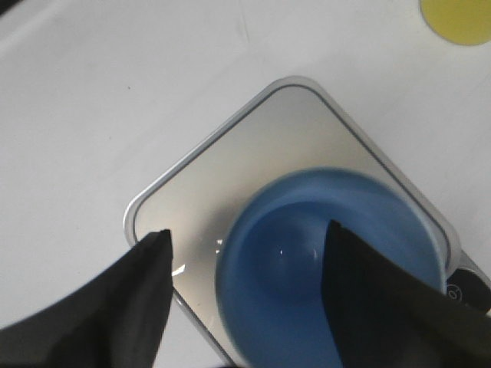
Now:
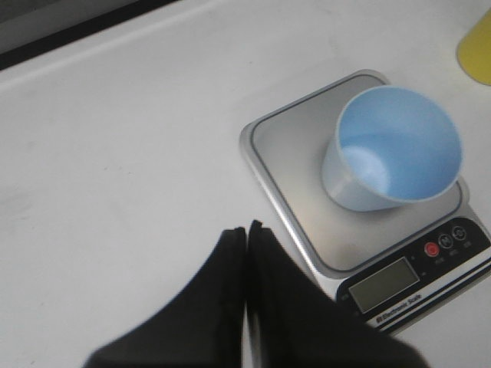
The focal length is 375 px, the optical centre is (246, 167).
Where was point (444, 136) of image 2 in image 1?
[411, 238]
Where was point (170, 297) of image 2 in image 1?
out of view
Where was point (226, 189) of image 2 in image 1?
hidden
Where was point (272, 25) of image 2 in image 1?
[148, 22]
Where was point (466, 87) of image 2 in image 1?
[438, 56]
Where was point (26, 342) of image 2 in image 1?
out of view
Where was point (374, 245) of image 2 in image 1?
hidden
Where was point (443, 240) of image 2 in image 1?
hidden
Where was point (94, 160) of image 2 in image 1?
out of view
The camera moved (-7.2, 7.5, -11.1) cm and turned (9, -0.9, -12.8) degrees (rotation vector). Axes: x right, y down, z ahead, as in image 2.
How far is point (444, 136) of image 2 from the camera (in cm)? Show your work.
Match in image 1: (411, 238)
Lens distortion: small
Corrected for the turn = (411, 238) rotated by (-9, 0.9, 12.8) degrees = (399, 340)
Parallax in y = 340 - 136 = 204 px
Pixels from centre = 340 - 167 = 173 px
Depth = (focal length * move down - pixels from centre * move ahead) / parallax = (375 * 7.5 - 173 * (-11.1)) / 204 = (2812.5 - (-1920.3)) / 204 = 4732.8 / 204 = 23.2 cm
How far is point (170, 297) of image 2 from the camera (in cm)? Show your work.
Match in image 1: out of view, so can't triangulate
Depth ≈ 30.5 cm
